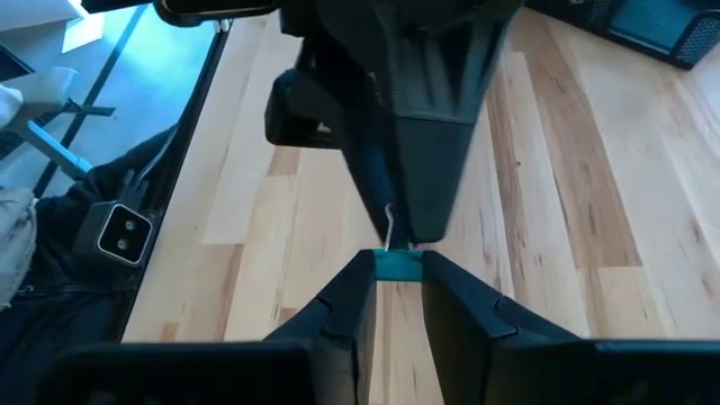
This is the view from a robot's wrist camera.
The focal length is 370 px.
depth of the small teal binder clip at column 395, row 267 104 mm
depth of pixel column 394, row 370 251 mm
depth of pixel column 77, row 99 1865 mm
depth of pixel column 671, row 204 269 mm
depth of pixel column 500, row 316 66 mm
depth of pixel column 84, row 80 1947 mm
